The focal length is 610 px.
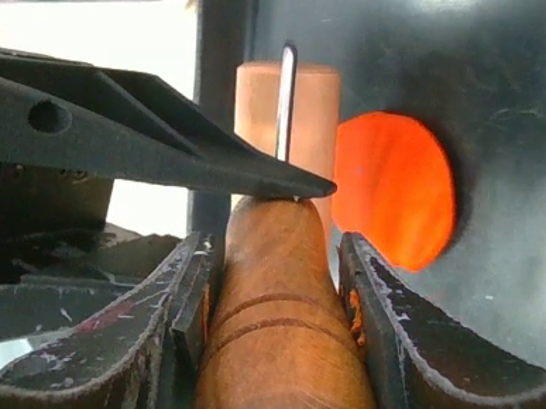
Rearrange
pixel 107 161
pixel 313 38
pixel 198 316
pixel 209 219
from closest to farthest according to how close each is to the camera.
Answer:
1. pixel 198 316
2. pixel 107 161
3. pixel 313 38
4. pixel 209 219

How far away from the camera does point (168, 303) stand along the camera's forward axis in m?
0.100

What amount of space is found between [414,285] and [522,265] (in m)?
0.054

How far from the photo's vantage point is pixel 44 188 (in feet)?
0.614

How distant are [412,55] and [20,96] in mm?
161

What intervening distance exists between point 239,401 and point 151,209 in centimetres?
35.6

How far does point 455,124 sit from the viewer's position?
239 millimetres

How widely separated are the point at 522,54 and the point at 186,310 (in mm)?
167

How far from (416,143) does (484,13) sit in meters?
0.057

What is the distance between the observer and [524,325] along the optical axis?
23.6cm

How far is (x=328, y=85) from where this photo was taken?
193 millimetres

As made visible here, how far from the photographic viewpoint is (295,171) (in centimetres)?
17.7

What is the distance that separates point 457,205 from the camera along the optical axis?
0.809 feet

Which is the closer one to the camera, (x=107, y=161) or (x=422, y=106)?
(x=107, y=161)

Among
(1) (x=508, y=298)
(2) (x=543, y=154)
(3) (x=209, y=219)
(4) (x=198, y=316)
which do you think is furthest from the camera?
(3) (x=209, y=219)

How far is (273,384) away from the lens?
8.6 centimetres

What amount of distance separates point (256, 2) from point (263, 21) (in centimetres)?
1.1

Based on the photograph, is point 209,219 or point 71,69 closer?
point 71,69

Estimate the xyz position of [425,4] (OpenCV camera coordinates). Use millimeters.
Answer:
(61, -80, 237)

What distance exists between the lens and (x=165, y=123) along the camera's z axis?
177mm

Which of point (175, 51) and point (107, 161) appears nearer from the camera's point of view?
point (107, 161)

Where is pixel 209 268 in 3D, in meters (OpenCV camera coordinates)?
(-0.013, 0.013, 0.125)

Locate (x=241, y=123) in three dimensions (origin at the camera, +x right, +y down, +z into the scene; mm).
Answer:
(-10, -26, 194)
